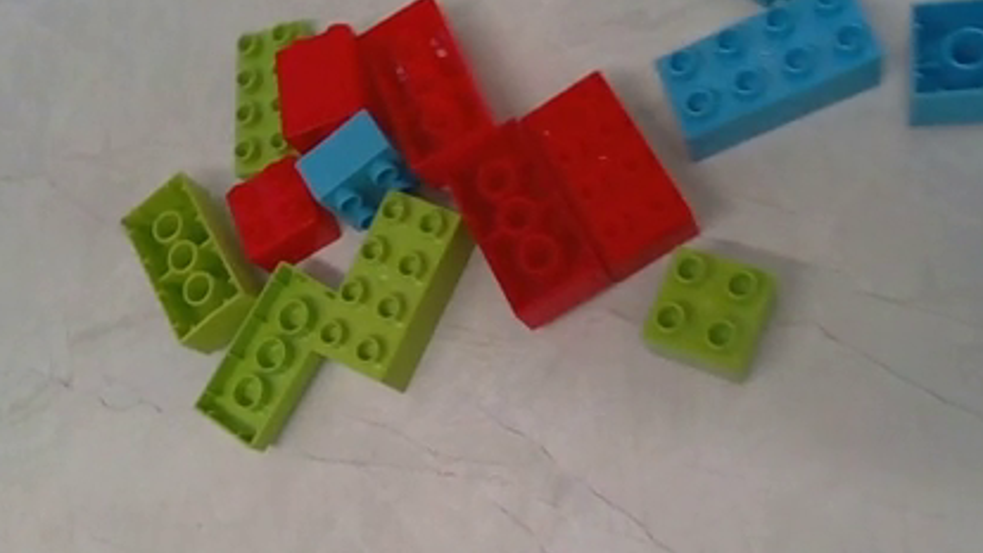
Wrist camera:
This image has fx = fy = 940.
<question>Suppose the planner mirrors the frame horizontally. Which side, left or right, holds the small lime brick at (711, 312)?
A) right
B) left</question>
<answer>B) left</answer>
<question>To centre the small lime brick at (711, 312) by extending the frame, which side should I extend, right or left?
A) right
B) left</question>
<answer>A) right</answer>
